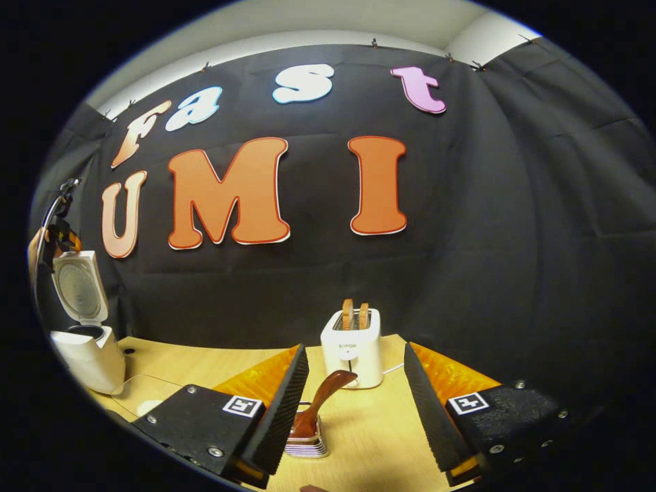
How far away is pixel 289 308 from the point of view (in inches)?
23.54

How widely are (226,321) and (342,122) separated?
738 millimetres

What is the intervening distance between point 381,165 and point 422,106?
1.105 feet

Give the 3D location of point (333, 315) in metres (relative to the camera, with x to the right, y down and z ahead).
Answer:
(0.012, 0.209, 0.567)

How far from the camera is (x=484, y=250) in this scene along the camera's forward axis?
52.5 centimetres

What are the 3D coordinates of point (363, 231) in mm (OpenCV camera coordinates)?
(96, -44, 588)

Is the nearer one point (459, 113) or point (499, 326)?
point (499, 326)

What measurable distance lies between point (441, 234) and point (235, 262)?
609 mm

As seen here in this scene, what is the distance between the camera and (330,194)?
566 millimetres

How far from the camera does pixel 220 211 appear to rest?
527mm

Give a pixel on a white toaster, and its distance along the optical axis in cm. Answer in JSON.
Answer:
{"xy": [353, 348], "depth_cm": 38.6}

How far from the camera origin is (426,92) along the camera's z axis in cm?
55.9

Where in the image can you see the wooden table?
[377, 439]

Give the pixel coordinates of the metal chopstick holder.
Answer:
(307,446)

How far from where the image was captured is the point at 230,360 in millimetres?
554

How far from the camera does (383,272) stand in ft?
2.026

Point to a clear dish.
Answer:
(140, 397)

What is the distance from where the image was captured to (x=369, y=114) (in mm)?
557

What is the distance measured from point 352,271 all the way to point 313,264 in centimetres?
10.9

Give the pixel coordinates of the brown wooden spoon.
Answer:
[324, 396]
